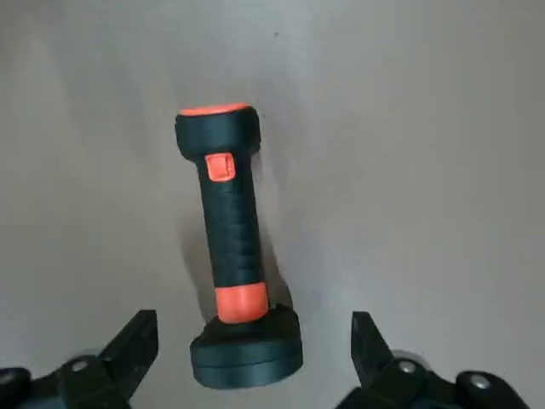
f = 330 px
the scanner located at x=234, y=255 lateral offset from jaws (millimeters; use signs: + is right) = -15
